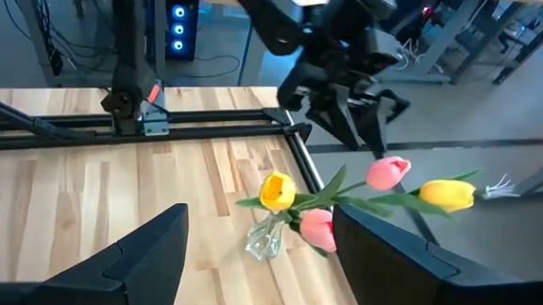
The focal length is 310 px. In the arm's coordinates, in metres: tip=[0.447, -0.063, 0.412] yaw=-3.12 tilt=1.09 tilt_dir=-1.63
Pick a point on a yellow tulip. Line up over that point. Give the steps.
Yellow tulip: pixel (277, 192)
Where the gripper would land: below the picture
Gap right in the picture ≈ 0.043 m
Gap up in the picture ≈ 0.108 m
Picture right, in the arm's axes = (cos(yaw), sin(yaw)) = (cos(-3.12), sin(-3.12)) = (-1.000, -0.022)
Picture up, in the arm's axes = (-sin(yaw), cos(yaw)) = (0.022, -1.000)
Move = gap right × picture right + gap up × picture up = 0.043 × (-1.000, -0.022) + 0.108 × (0.022, -1.000) = (-0.041, -0.109) m
New position = tip + move = (0.447, -0.063) + (-0.041, -0.109) = (0.406, -0.172) m
Length of the move = √((-0.041)² + (-0.109)²) = 0.116 m
Lined up to begin with (within 0.02 m)? 0.116 ≥ 0.02, so no
